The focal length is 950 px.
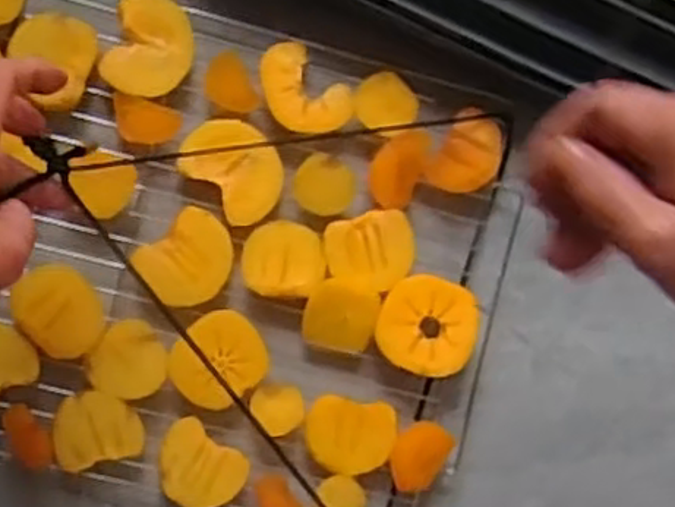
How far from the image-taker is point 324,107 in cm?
57.1

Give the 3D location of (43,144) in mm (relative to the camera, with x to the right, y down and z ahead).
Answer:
(-143, -53, 457)

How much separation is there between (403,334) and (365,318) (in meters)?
0.025

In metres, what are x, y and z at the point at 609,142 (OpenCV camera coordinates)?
(0.100, -0.041, 0.364)

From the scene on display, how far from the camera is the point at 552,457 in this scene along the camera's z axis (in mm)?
628

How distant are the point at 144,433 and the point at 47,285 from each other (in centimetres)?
10.6

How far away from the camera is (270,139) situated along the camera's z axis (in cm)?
57.0

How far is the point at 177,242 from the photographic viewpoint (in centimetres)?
56.0

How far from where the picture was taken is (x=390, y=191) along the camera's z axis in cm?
58.5

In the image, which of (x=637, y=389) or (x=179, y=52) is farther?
(x=637, y=389)

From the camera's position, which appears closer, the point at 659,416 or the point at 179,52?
the point at 179,52

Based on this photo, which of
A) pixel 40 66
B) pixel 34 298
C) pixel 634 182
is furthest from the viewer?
pixel 34 298

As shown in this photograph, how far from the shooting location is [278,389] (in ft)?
1.864

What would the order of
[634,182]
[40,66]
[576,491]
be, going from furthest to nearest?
[576,491], [40,66], [634,182]

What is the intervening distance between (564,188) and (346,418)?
24.7 centimetres

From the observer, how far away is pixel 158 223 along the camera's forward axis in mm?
575

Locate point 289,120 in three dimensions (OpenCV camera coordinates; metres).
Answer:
(-0.029, -0.079, 0.568)

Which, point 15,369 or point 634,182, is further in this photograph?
point 15,369

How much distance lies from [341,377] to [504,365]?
0.341ft

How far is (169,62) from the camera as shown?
21.89 inches

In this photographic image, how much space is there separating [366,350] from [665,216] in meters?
0.269

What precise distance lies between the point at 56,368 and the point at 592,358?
1.107 ft

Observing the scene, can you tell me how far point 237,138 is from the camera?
565 mm
